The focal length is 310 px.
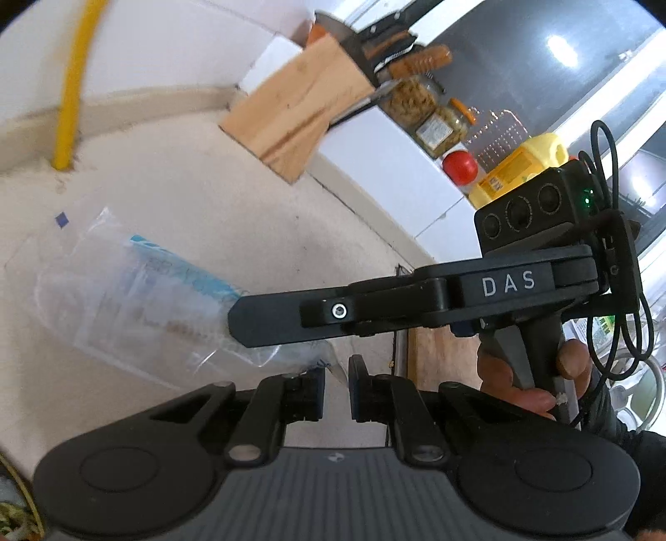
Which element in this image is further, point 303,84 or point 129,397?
point 303,84

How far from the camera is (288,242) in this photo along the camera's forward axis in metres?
0.342

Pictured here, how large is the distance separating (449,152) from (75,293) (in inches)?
23.29

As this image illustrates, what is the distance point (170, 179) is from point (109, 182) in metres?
0.069

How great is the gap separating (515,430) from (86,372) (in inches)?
7.49

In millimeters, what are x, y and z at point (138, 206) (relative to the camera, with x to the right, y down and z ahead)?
(-165, -68, 216)

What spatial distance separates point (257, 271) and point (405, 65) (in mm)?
314

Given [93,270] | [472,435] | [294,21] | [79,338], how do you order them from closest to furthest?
[472,435] < [79,338] < [93,270] < [294,21]

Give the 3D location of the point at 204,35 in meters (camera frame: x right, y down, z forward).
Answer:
(-0.158, -0.304, 0.255)

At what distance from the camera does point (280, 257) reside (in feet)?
1.036

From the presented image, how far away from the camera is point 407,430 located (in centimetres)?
6.8

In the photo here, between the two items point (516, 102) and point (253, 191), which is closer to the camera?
point (253, 191)

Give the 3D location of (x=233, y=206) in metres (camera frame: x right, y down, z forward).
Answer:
(-0.108, -0.087, 0.311)

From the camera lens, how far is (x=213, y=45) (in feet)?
0.948

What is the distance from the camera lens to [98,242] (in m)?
0.166

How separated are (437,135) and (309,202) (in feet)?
0.861

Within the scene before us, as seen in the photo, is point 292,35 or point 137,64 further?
point 292,35

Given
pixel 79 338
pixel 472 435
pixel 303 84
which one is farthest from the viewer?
pixel 303 84

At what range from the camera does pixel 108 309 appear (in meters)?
0.144

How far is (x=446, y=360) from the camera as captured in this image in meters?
0.386

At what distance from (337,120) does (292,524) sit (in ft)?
1.487

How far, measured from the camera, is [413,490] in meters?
0.048

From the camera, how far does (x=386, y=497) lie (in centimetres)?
4.7
